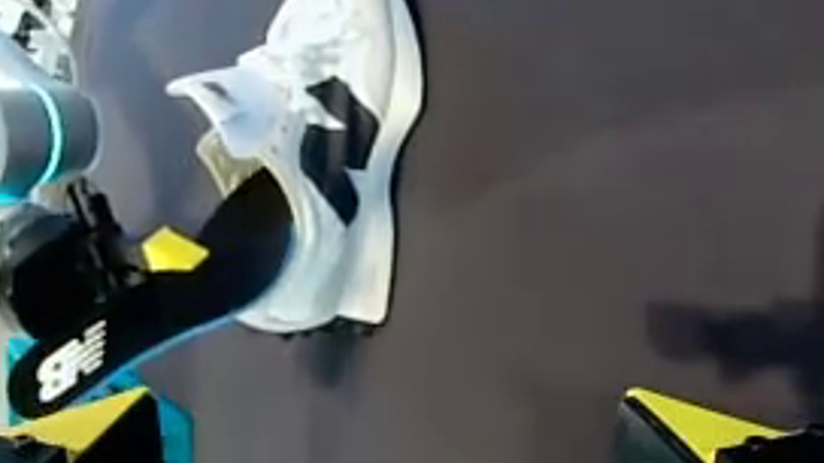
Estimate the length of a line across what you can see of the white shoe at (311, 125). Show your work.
Real size ~ 22.8 cm
Endpoints: (278, 13), (371, 323)
Size in the image = sqrt((371 - 278)**2 + (323 - 13)**2) = 324 px
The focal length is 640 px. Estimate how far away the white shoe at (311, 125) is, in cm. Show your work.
Distance = focal length * real size / size in the image = 640 * 22.8 / 324 = 45.0 cm
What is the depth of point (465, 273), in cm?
40.7
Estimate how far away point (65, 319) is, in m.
0.414
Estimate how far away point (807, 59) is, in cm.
26.9
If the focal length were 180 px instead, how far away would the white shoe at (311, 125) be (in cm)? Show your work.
Distance = focal length * real size / size in the image = 180 * 22.8 / 324 = 12.7 cm
